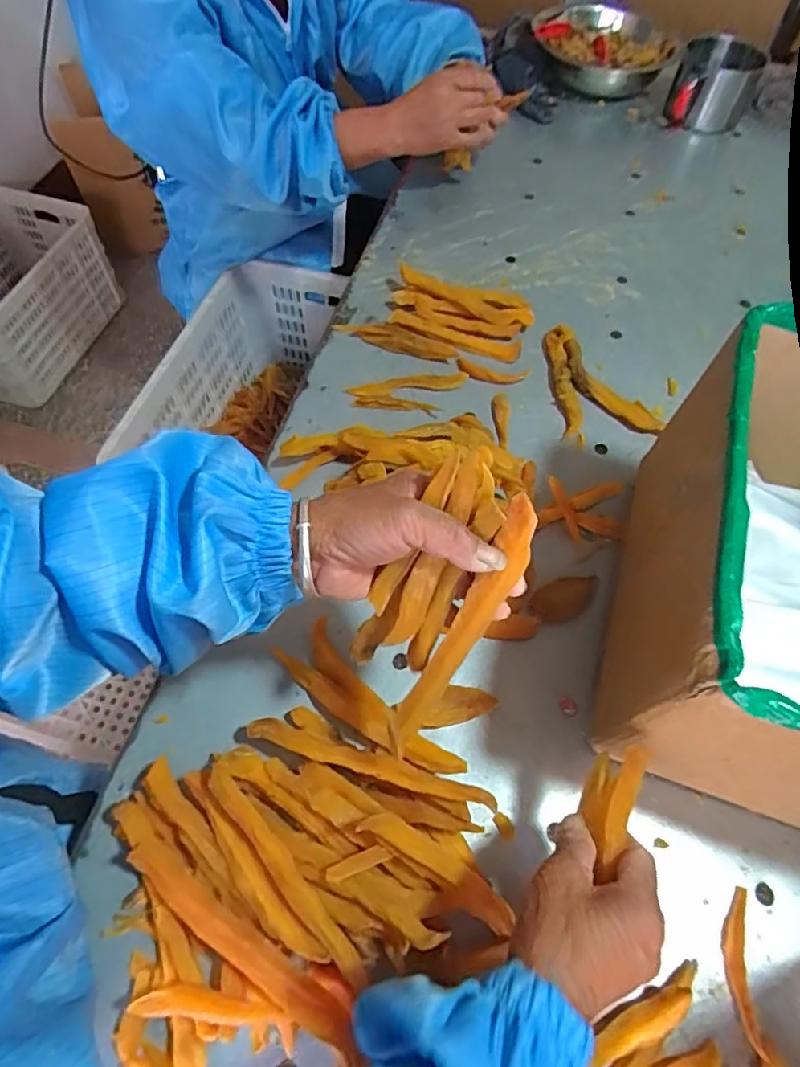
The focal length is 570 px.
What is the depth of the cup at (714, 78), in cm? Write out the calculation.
Edges: (732, 37), (696, 133)
Actual size ≈ 16.8 cm
Apparent size = √((732 - 696)² + (133 - 37)²) = 103 px
Distance from the camera = focal length × actual size / apparent size = 570 × 16.8 / 103 = 93.0 cm
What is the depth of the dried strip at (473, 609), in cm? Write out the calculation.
Edges: (533, 511), (397, 756)
Actual size ≈ 17.6 cm
Apparent size = √((533 - 397)² + (756 - 511)²) = 280 px
Distance from the camera = focal length × actual size / apparent size = 570 × 17.6 / 280 = 35.8 cm
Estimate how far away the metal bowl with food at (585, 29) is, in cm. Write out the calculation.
Edges: (537, 44), (675, 44)
Actual size ≈ 24.3 cm
Apparent size = 675 - 537 = 138 px
Distance from the camera = focal length × actual size / apparent size = 570 × 24.3 / 138 = 100.4 cm
